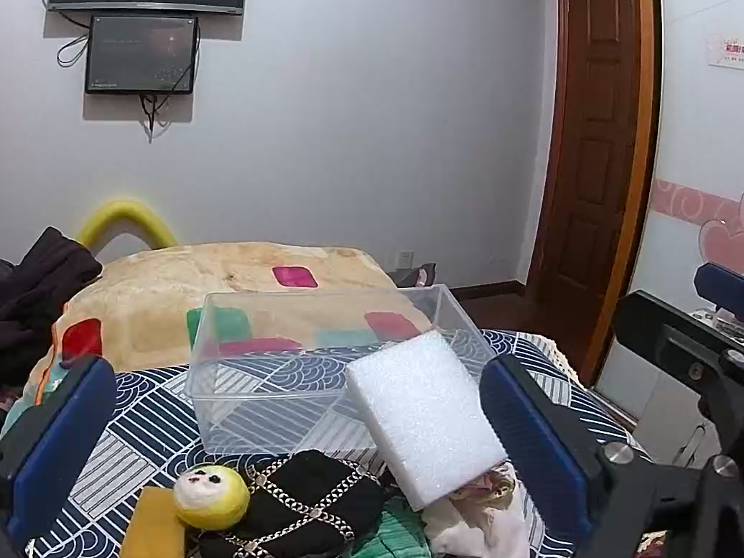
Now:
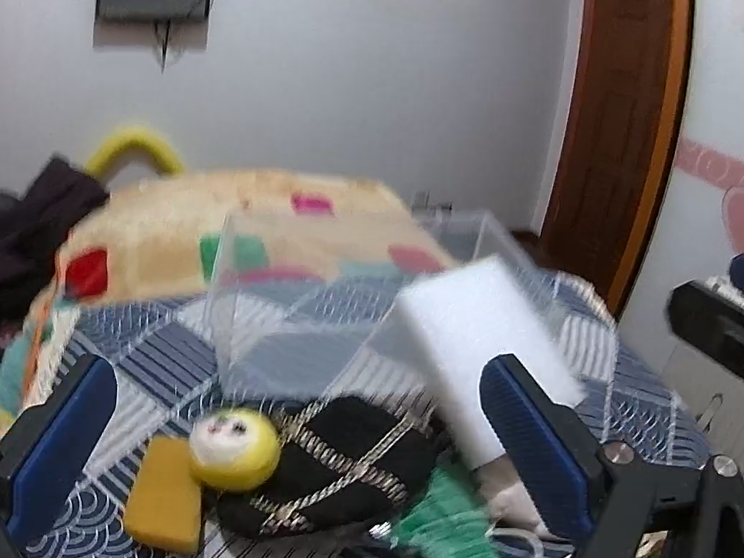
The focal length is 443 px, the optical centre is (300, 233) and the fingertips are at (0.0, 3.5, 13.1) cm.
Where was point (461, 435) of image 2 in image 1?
[404, 483]
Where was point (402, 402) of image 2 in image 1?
[362, 456]
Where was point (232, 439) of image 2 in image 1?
[209, 488]
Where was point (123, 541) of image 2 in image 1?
out of view
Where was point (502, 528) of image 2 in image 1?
out of view
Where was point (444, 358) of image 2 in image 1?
[388, 420]
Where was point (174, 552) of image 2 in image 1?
out of view
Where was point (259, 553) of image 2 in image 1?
out of view
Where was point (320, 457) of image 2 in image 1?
[284, 501]
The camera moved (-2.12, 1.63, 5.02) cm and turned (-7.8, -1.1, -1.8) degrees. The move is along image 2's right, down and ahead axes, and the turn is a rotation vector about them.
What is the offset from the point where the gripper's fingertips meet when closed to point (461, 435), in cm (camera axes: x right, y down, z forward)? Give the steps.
Same point in image 1: (404, 483)
Lens distortion: too large to triangulate
Depth by eye ≈ 20.2 cm
Right of the camera ≈ 8.4 cm
Down from the camera ≈ 10.5 cm
Offset = (right, down, depth) - fingertips = (8.4, 10.5, 20.2) - (0.0, 3.5, 13.1) = (8.4, 7.0, 7.1) cm
Would closing now pinch that exact spot? no
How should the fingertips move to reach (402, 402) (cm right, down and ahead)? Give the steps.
Same point in image 1: (362, 456)
Lens distortion: significant, but it mostly cancels in the depth
Without the rotation = (362, 456) rotated by (7.8, 1.1, 1.8) degrees = (361, 387)
Disparity in x = 361 - 402 = -41 px
Pixels from centre = 361 - 300 = 61 px
Depth = (focal length * move right - pixels from centre * move ahead) / disparity = (443 * (-2.12) - 61 * 5.02) / (-41) = (-939.16 - 306.22) / (-41) = -1245.38 / (-41) = 30.4 cm
Right of the camera ≈ 7.5 cm
Down from the camera ≈ 12.5 cm
Offset = (right, down, depth) - fingertips = (7.5, 12.5, 30.4) - (0.0, 3.5, 13.1) = (7.5, 9.0, 17.3) cm
Would closing now pinch that exact spot? no
